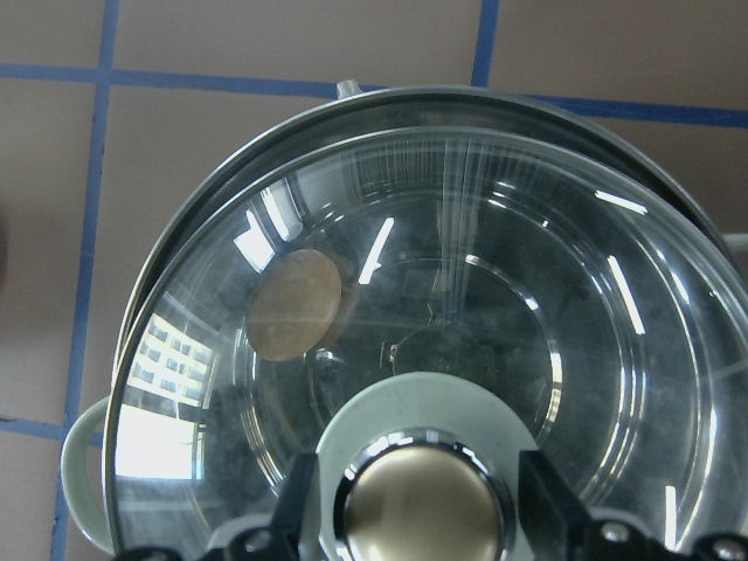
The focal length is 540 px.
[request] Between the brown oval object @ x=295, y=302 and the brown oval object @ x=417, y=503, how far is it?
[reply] 10.6 cm
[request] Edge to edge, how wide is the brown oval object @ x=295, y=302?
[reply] 3.4 cm
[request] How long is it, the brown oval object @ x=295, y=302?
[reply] 5.0 cm
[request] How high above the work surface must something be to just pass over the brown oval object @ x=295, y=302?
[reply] 12.0 cm
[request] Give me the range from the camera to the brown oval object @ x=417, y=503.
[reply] 13.5 cm
